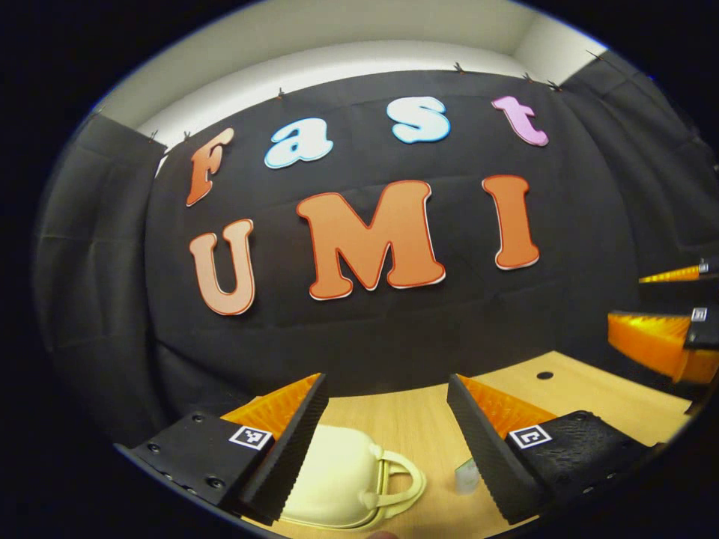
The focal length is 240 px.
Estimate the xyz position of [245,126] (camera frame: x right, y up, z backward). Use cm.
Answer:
(-39.9, 53.6, -59.9)

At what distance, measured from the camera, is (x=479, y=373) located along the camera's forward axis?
0.507 m

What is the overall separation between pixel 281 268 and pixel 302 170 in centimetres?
28.8

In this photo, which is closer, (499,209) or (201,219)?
(499,209)

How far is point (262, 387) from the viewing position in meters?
0.615

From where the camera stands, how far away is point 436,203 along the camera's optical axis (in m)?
0.508

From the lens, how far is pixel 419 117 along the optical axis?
0.503 metres

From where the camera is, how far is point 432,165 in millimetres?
506

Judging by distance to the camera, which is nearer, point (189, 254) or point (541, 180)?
point (541, 180)

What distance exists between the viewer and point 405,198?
513 millimetres

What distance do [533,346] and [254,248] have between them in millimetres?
799

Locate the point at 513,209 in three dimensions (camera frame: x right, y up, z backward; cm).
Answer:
(36.8, 16.9, -47.8)

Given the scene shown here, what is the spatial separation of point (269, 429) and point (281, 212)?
0.572 metres

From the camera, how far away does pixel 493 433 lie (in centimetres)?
6.2

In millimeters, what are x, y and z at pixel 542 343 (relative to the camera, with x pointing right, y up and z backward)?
(486, -226, -476)

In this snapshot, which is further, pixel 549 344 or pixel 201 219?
pixel 201 219

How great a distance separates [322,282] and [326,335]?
0.150 meters

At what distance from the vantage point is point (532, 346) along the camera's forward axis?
48.2cm

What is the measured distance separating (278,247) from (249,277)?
4.94 inches

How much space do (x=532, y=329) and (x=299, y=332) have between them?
602mm

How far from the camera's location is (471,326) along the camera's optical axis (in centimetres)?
50.9
